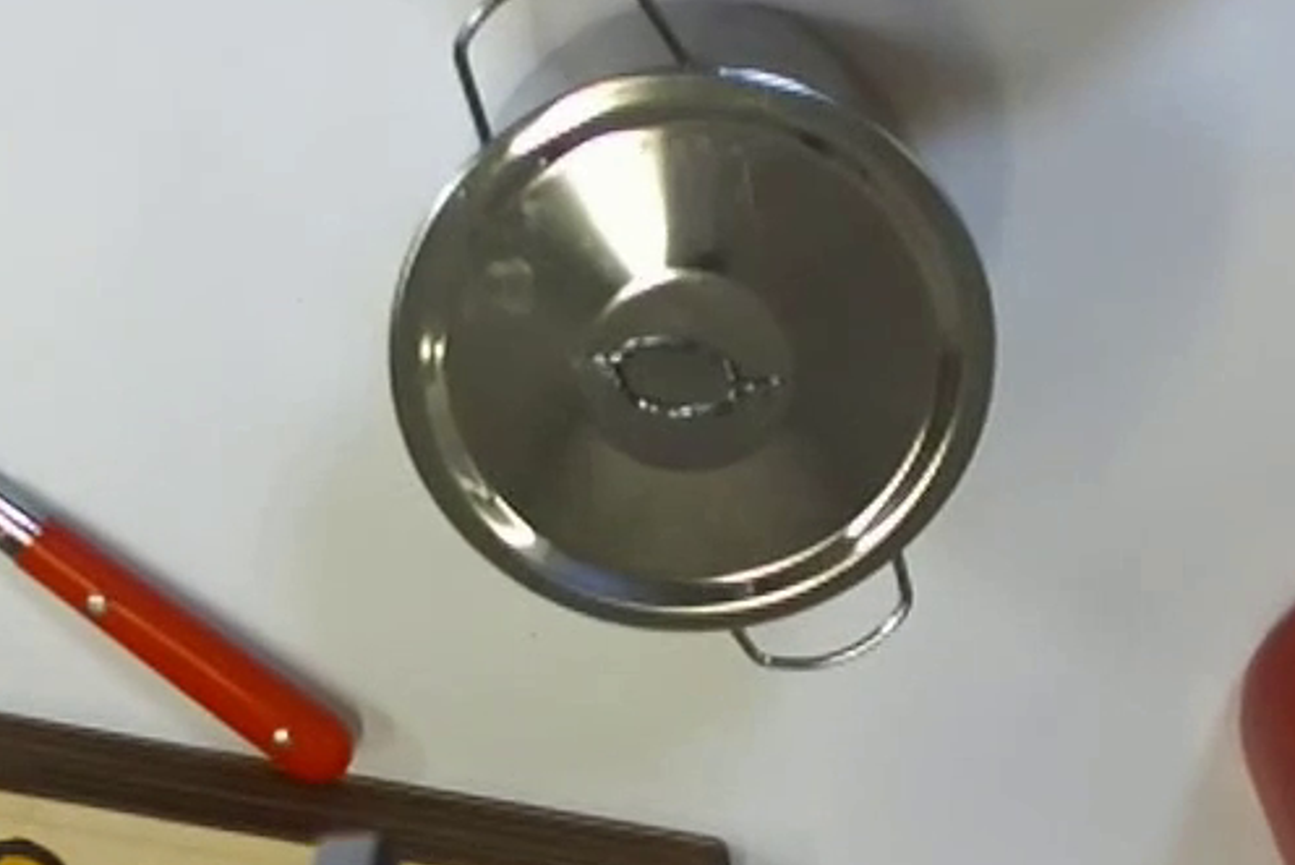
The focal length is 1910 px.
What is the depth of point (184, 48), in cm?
36.0
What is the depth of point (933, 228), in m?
0.30
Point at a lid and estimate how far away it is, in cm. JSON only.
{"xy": [690, 307], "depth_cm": 31.1}
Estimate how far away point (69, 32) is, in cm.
36.0
